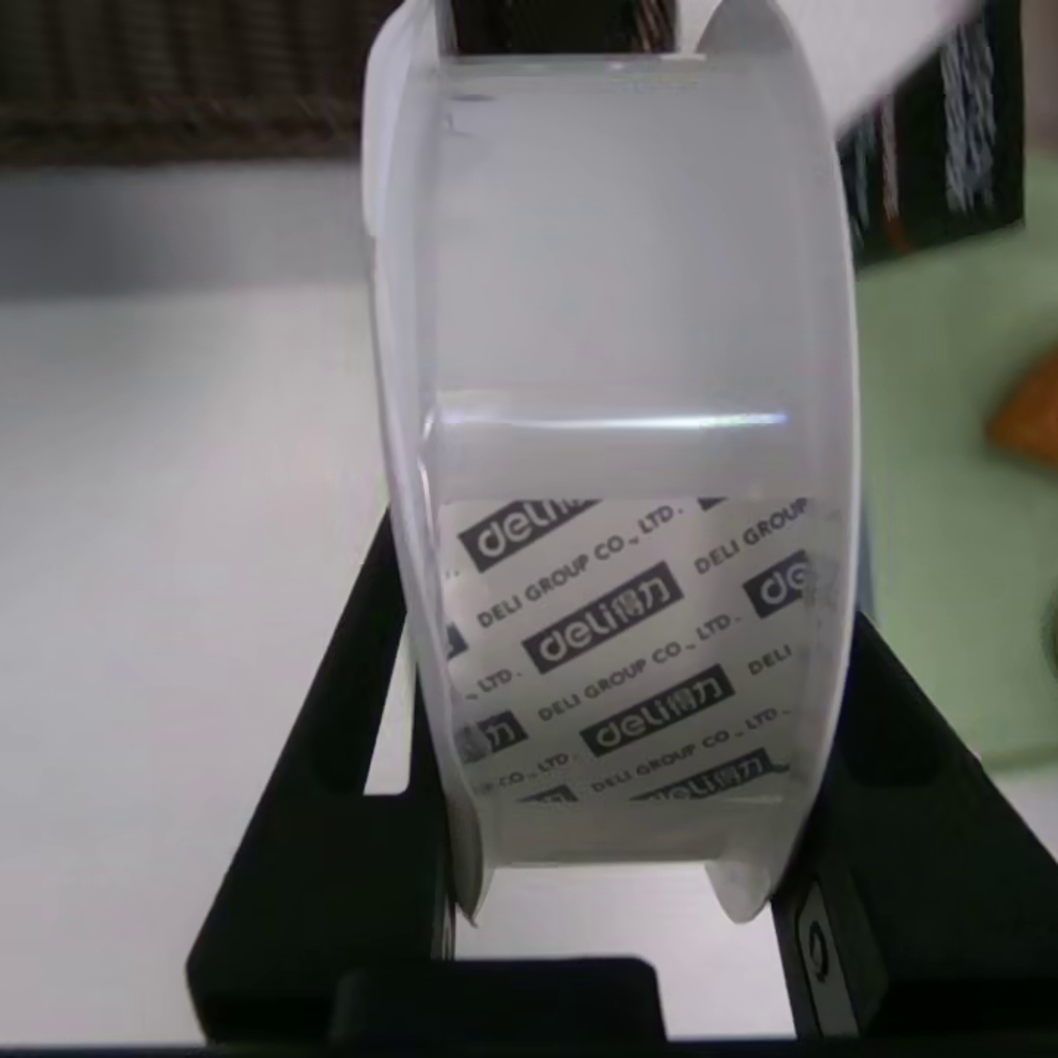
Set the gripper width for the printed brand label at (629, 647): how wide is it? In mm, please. 31 mm.
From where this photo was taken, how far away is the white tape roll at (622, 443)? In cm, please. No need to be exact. 8 cm.
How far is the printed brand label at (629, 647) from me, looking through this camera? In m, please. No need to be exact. 0.08 m.
